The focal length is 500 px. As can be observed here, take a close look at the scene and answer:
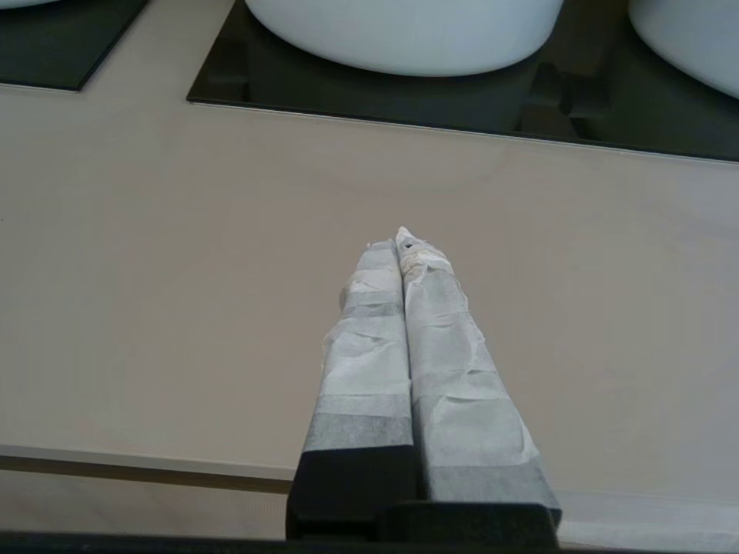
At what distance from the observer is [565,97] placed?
0.387 metres

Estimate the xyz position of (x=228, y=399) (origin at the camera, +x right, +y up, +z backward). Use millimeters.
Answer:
(-65, -57, -228)

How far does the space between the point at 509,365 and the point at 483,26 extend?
24.6cm

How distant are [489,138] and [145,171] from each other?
232mm

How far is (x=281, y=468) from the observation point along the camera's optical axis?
0.213 m

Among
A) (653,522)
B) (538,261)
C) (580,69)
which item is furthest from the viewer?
(580,69)

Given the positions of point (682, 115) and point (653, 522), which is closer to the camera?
point (653, 522)

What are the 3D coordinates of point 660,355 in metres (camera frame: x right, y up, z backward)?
(0.152, -0.041, -0.260)

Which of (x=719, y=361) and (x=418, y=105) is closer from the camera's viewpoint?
(x=719, y=361)

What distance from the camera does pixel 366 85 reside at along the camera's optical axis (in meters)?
0.374

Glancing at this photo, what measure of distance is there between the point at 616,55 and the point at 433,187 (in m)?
0.248

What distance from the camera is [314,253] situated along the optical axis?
0.924 ft

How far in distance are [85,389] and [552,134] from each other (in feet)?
1.095

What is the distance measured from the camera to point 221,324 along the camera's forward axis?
250 millimetres

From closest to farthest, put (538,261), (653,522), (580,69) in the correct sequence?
(653,522) → (538,261) → (580,69)

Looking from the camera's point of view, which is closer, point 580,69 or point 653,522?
point 653,522

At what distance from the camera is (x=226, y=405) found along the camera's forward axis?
0.226 m

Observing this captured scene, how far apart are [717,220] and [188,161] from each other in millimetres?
344

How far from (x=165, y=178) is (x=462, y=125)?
0.205m

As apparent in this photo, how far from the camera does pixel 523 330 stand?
26.2cm

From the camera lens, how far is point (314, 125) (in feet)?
1.140

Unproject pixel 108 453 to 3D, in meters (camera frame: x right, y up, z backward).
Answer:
(-0.113, -0.076, -0.210)

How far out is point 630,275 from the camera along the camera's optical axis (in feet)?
0.953
